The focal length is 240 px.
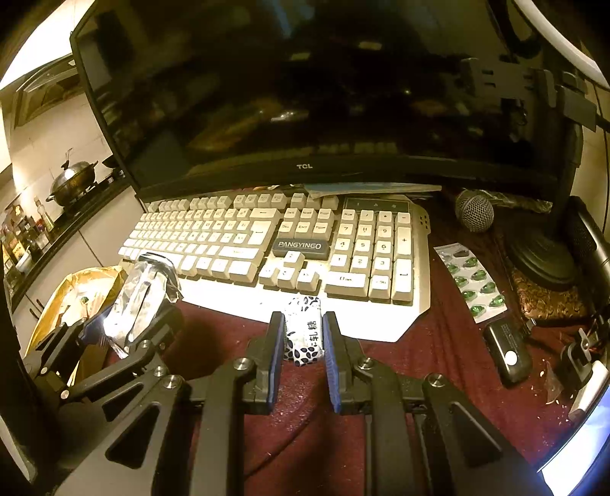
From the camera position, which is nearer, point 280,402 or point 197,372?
point 280,402

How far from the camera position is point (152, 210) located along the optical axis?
0.360 metres

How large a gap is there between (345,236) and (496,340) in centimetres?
16.6

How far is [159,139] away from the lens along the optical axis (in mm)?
276

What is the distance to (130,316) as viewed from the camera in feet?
0.421

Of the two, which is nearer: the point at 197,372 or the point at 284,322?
the point at 284,322

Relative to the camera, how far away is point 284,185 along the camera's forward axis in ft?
0.971

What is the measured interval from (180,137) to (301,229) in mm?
227

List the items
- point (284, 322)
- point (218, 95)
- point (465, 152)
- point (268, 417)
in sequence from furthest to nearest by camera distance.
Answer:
1. point (218, 95)
2. point (465, 152)
3. point (268, 417)
4. point (284, 322)

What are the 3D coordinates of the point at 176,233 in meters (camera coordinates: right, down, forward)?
(-0.176, -0.033, 0.290)

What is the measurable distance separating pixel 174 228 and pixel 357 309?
0.268 m

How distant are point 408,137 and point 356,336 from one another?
0.205m

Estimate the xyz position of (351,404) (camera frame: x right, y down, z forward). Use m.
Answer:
(0.015, 0.047, 0.064)

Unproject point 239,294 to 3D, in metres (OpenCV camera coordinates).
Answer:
(-0.064, 0.037, 0.226)

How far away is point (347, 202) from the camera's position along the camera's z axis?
0.253 m

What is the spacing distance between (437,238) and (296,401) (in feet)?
0.713

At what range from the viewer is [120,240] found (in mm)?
874

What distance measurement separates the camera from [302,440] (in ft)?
0.395

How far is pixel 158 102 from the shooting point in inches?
8.90

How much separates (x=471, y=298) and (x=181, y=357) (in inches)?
10.67

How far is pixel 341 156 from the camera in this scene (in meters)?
0.248

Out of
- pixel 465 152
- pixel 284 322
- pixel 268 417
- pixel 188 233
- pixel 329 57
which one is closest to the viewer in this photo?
pixel 284 322

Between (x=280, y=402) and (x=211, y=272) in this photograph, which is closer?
(x=280, y=402)
